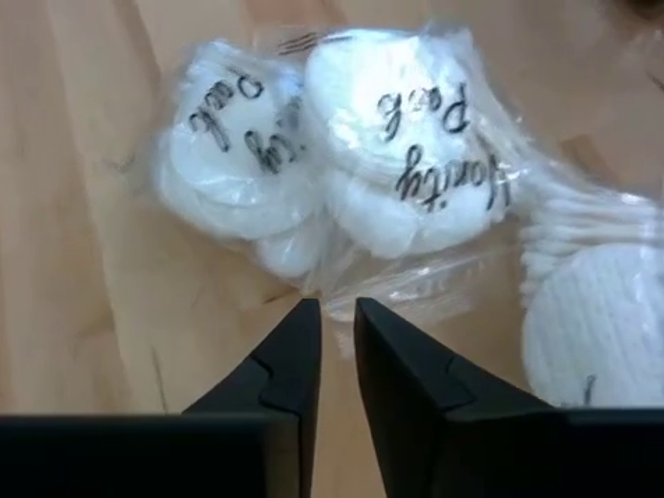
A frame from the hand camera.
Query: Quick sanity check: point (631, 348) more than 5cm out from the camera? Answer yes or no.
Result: yes
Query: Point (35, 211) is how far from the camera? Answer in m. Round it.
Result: approximately 0.18m
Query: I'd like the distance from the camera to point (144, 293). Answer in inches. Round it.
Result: approximately 7in
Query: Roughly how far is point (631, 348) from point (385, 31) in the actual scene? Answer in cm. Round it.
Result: approximately 12cm
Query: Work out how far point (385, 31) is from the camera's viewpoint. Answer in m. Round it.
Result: approximately 0.15m
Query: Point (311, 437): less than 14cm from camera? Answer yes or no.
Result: yes
